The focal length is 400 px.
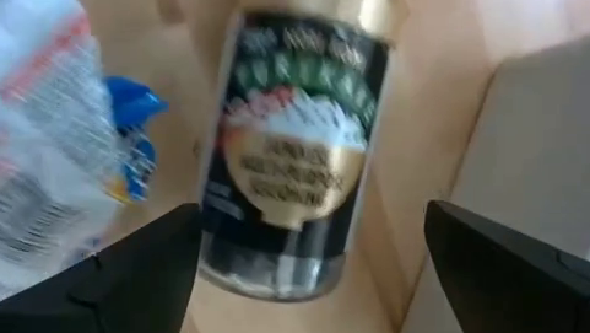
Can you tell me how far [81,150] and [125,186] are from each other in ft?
0.063

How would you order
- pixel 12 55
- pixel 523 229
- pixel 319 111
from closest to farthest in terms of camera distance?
pixel 12 55 → pixel 319 111 → pixel 523 229

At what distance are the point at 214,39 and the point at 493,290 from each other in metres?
0.134

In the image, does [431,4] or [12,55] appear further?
[431,4]

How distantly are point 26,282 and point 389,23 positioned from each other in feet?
0.452

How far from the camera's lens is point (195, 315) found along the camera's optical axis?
176 mm

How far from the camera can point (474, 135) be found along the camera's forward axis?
0.193 m

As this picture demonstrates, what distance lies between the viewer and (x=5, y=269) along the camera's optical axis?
11.4 centimetres

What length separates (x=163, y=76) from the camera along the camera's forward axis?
0.159 metres

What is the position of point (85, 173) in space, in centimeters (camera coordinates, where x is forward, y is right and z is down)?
(10.0, -5.3, 0.2)

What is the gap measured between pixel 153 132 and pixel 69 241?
0.197 feet

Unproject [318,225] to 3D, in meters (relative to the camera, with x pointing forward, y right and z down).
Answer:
(0.123, 0.007, 0.018)

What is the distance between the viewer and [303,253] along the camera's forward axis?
0.404ft

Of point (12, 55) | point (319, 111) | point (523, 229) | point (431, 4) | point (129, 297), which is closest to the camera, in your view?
point (129, 297)

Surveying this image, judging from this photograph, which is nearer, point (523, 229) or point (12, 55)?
point (12, 55)

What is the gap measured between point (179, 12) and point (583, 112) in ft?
0.497

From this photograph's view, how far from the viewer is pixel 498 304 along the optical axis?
79mm

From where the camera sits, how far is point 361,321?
7.77 inches

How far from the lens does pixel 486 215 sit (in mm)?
165

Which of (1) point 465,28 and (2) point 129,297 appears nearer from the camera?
(2) point 129,297

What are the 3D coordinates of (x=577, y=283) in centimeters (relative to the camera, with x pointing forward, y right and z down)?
(6.5, 4.5, 1.9)

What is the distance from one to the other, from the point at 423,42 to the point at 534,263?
138 mm

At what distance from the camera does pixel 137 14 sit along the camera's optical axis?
0.505ft
